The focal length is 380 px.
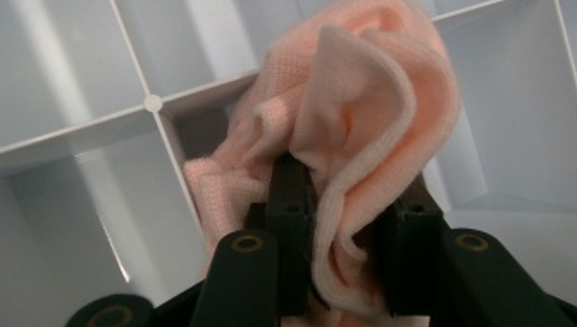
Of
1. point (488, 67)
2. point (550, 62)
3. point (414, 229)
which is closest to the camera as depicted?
point (414, 229)

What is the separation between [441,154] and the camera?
0.523ft

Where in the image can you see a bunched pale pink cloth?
(357, 123)

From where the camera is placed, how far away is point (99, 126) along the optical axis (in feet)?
0.290

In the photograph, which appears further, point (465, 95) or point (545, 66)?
point (465, 95)

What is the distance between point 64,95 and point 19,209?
4.0 cm

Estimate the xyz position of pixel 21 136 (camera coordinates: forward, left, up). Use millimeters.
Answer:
(126, 87, 9)

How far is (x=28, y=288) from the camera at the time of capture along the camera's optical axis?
0.428 feet

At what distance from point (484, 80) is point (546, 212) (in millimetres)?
55

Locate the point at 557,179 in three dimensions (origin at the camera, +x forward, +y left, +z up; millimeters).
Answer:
(129, -96, -6)

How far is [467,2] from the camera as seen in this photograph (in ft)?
0.458

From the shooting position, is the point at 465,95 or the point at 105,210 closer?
the point at 105,210

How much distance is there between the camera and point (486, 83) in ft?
0.472

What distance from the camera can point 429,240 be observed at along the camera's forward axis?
0.218ft

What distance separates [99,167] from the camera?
5.21 inches

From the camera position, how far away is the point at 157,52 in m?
0.134

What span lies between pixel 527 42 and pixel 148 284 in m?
0.156

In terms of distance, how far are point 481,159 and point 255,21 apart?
0.113 m
